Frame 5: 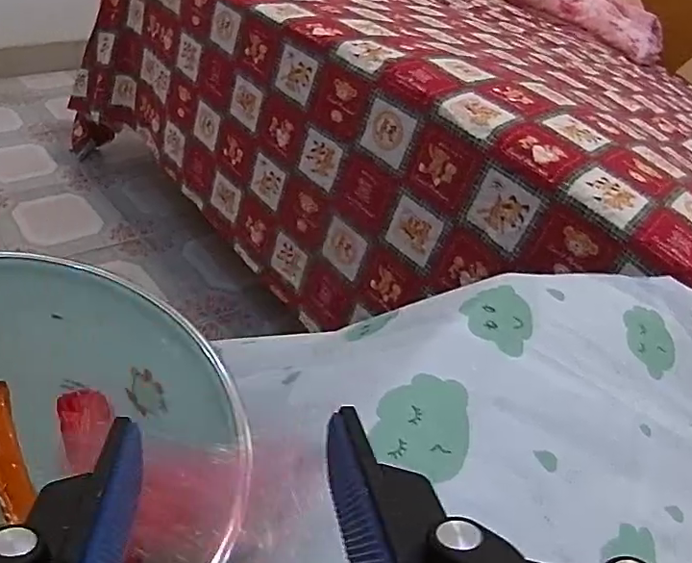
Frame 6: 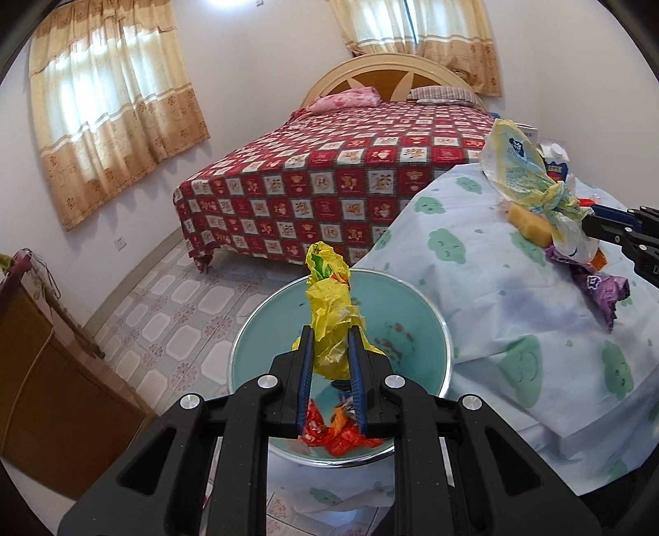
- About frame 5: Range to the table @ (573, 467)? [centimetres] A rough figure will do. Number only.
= 25
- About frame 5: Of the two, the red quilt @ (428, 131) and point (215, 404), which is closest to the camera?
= point (215, 404)
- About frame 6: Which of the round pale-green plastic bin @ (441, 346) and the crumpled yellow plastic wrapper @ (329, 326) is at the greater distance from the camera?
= round pale-green plastic bin
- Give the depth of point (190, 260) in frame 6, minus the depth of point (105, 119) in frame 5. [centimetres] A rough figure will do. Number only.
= 34
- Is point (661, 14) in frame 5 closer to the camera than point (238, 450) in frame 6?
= No.
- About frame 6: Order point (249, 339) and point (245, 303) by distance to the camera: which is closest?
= point (249, 339)
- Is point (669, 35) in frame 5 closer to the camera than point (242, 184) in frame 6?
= No.
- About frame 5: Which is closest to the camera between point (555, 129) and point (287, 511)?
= point (287, 511)
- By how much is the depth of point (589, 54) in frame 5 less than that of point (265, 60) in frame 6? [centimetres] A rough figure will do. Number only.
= 55
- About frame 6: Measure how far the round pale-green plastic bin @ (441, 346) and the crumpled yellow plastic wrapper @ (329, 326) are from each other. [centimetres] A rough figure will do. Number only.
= 14
